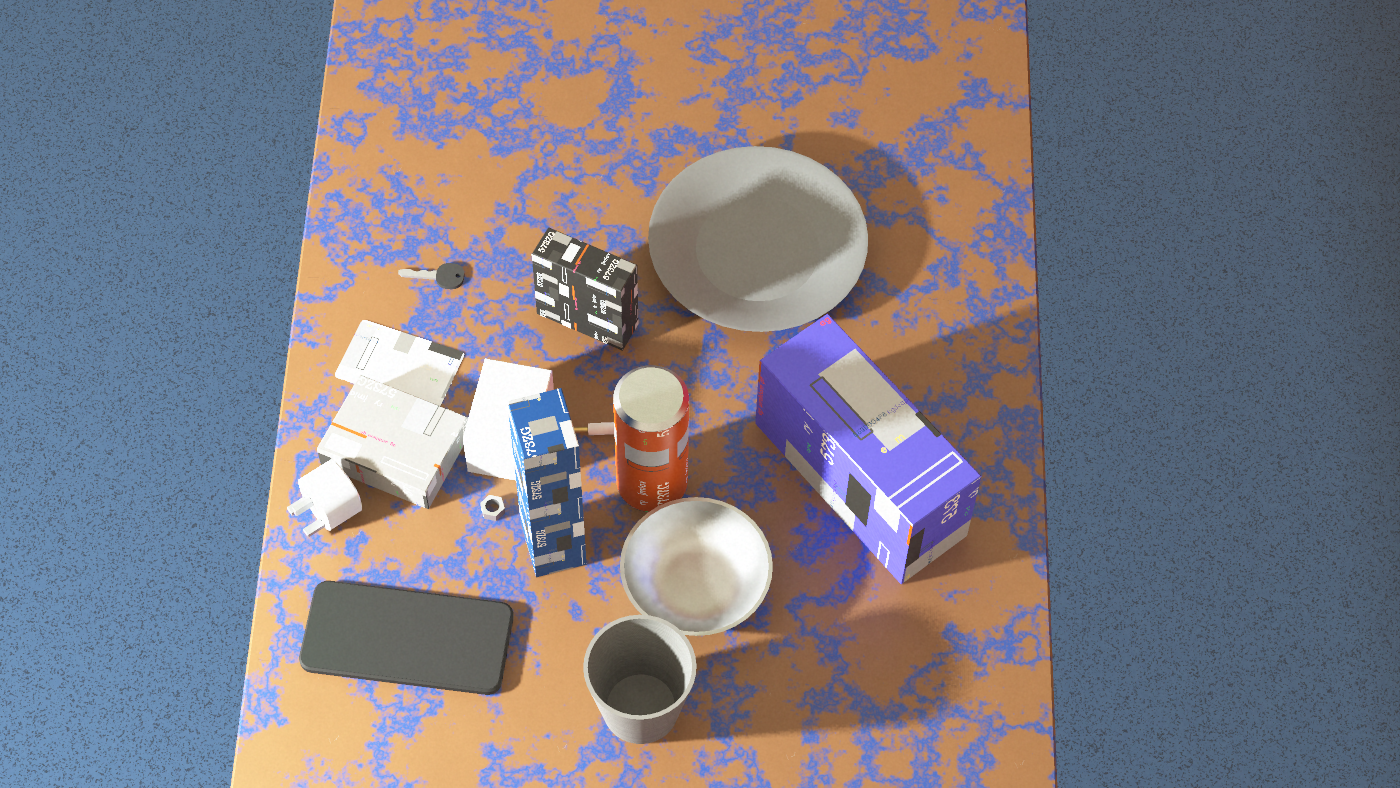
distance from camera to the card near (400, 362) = 1.90 m
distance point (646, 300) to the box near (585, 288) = 0.09 m
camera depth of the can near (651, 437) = 1.74 m
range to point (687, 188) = 1.97 m
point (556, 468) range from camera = 1.68 m
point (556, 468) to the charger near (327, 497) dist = 0.21 m
